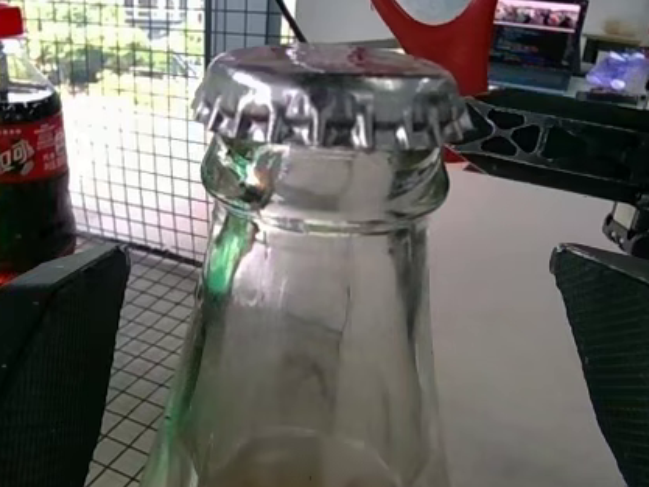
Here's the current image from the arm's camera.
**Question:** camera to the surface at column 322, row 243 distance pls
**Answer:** 8.3 cm

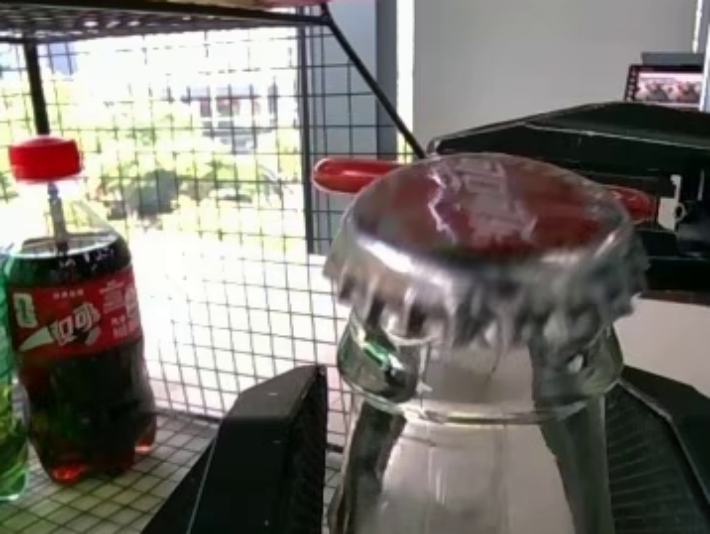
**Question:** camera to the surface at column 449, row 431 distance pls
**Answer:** 7.7 cm

